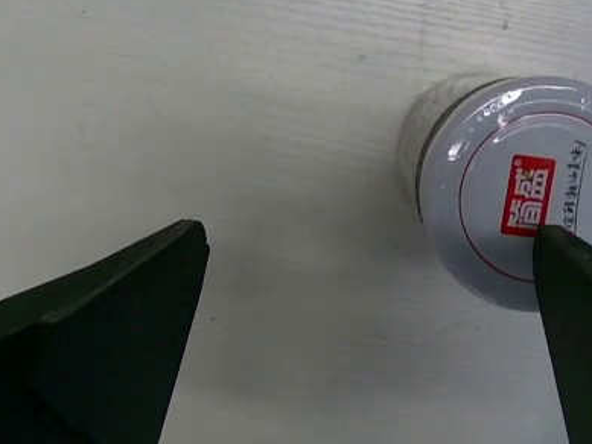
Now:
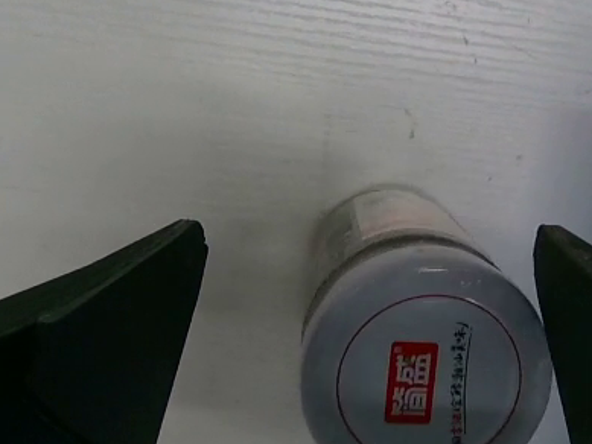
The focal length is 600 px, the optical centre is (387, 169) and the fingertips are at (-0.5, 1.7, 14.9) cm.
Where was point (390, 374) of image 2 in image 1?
[509, 187]
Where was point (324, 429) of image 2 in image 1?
[449, 253]
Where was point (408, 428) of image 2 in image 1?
[522, 240]
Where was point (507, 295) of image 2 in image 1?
out of view
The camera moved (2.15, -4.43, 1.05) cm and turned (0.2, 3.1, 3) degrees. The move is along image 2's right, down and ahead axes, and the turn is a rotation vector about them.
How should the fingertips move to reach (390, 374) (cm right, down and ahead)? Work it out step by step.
Same point in image 1: (509, 187)
Lens distortion: small
With the camera's turn undone = (509, 187) rotated by (-0.2, -3.1, -3) degrees = (476, 183)
Disparity in y = 183 - 374 = -191 px
Pixels from centre = 183 - 169 = 14 px
Depth = (focal length * move down - pixels from centre * move ahead) / disparity = (600 * (-4.43) - 14 * 1.05) / (-191) = (-2658 - 14.7) / (-191) = -2672.7 / (-191) = 14.0 cm
Right of the camera = (x - centre x) * depth / focal length = (390 - 387) * 14.0 / 600 = 0.1 cm
Down from the camera = (y - centre y) * depth / focal length = (374 - 169) * 14.0 / 600 = 4.8 cm
Offset = (right, down, depth) - fingertips = (0.1, 4.8, 14.0) - (-0.5, 1.7, 14.9) = (0.6, 3.1, -0.9) cm
Between the fingers? maybe
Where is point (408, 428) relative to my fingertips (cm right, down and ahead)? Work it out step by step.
Same point in image 1: (522, 240)
Lens distortion: small
With the camera's turn undone = (522, 240) rotated by (-0.2, -3.1, -3) degrees = (492, 235)
Disparity in y = 235 - 428 = -193 px
Pixels from centre = 235 - 169 = 66 px
Depth = (focal length * move down - pixels from centre * move ahead) / disparity = (600 * (-4.43) - 66 * 1.05) / (-193) = (-2658 - 69.3) / (-193) = -2727.3 / (-193) = 14.1 cm
Right of the camera = (x - centre x) * depth / focal length = (408 - 387) * 14.1 / 600 = 0.5 cm
Down from the camera = (y - centre y) * depth / focal length = (428 - 169) * 14.1 / 600 = 6.1 cm
Offset = (right, down, depth) - fingertips = (0.5, 6.1, 14.1) - (-0.5, 1.7, 14.9) = (1.0, 4.4, -0.8) cm
Between the fingers? no
